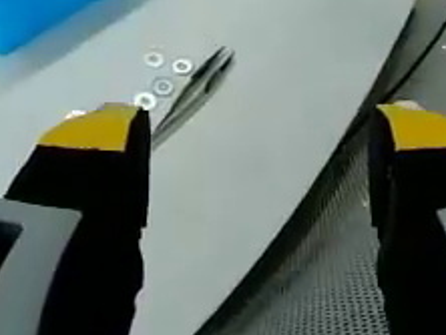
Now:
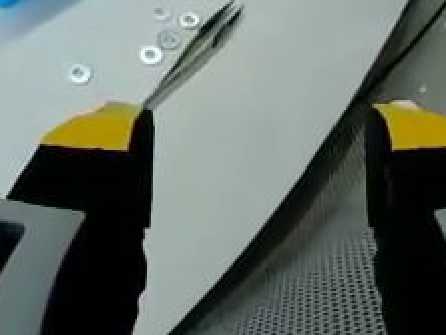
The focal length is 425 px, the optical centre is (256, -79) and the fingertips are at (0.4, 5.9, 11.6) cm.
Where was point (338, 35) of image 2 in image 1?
[328, 74]
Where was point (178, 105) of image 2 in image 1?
[173, 148]
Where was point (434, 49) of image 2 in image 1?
[427, 81]
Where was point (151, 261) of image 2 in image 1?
[148, 261]
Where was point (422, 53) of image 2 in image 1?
[414, 86]
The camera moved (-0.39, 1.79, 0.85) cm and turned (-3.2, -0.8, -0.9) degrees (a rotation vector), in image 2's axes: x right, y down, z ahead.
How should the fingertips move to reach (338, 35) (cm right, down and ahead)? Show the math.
In image 1: (328, 74)
Lens distortion: too large to triangulate
Depth ≈ 31.7 cm
Right of the camera ≈ 6.3 cm
Down from the camera ≈ 8.8 cm
From the fingertips = (right, down, depth) − fingertips = (6.3, 8.8, 31.7) − (0.4, 5.9, 11.6) = (5.9, 2.9, 20.1) cm
Would the fingertips close on that exact spot? no
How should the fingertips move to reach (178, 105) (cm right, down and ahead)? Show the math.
In image 1: (173, 148)
Lens distortion: too large to triangulate
Depth ≈ 23.7 cm
Right of the camera ≈ -4.8 cm
Down from the camera ≈ 11.1 cm
From the fingertips = (right, down, depth) − fingertips = (-4.8, 11.1, 23.7) − (0.4, 5.9, 11.6) = (-5.2, 5.2, 12.1) cm
Would the fingertips close on that exact spot? no
